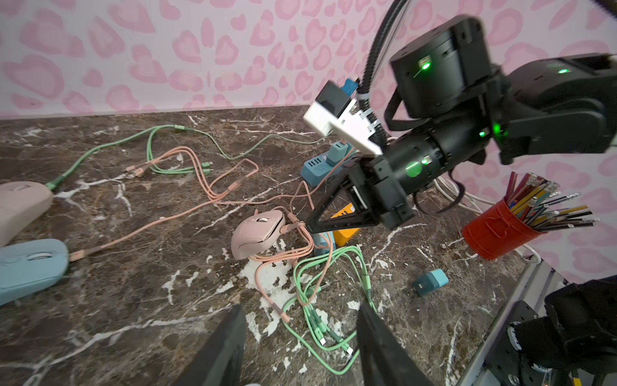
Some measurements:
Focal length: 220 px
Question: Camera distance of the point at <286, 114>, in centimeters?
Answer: 66.7

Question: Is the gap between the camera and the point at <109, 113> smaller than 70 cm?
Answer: Yes.

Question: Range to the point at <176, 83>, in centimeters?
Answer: 52.5

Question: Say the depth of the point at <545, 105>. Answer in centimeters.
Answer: 17.1

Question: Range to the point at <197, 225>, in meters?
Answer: 0.362

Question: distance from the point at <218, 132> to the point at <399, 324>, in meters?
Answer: 0.526

